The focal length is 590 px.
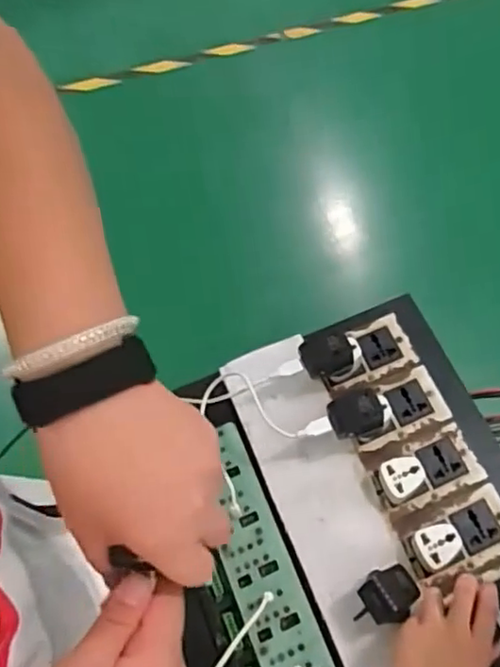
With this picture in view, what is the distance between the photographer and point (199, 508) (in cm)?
30.4

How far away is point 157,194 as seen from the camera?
2349mm

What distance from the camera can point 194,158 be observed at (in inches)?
89.90

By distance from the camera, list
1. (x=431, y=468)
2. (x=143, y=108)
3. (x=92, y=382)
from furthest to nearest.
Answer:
(x=143, y=108)
(x=431, y=468)
(x=92, y=382)

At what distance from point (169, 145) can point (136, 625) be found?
6.666ft

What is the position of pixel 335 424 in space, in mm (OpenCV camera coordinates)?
(84, 88, 556)

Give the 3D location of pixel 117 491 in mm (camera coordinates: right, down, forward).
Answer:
(-60, 75, 287)

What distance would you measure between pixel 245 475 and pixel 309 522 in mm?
82

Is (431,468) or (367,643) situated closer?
(367,643)

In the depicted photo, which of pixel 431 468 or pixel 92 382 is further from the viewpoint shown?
pixel 431 468

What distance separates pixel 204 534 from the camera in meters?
0.313

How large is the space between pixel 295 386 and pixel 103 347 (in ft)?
1.122

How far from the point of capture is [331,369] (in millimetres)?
583

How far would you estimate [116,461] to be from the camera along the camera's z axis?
287 mm

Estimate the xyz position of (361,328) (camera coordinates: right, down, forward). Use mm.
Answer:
(128, -4, 649)

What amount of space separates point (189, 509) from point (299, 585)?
299 mm

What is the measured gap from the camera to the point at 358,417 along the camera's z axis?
551mm

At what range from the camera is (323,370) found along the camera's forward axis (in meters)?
0.585

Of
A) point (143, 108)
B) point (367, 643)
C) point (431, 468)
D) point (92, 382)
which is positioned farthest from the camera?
point (143, 108)

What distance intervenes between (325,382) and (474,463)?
0.172 metres

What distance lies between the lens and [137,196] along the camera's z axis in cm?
221.7

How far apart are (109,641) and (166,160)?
2041 mm
